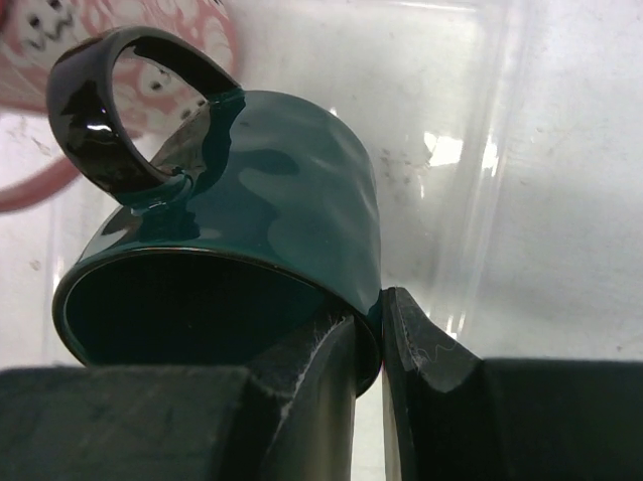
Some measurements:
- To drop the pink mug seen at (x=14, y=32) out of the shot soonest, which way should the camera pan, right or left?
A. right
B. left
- A
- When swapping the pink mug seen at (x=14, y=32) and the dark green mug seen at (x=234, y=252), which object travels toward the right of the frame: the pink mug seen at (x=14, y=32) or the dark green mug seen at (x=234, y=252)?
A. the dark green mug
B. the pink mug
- B
